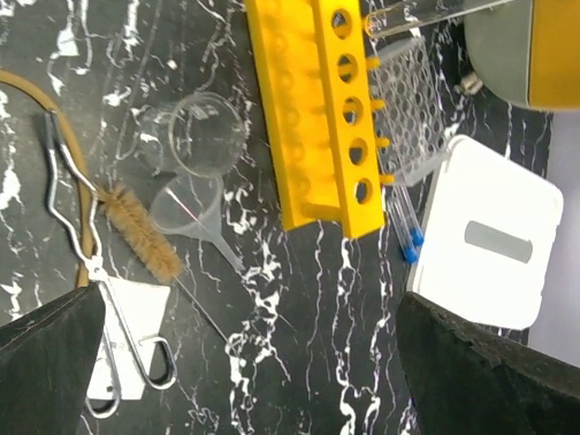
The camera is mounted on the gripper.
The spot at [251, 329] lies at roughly 0.46 m from the camera.
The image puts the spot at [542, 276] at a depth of 0.76 m.
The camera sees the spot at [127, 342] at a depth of 0.39 m.
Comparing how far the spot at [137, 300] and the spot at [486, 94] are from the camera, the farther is the spot at [486, 94].
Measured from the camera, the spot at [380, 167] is 0.54 m away.
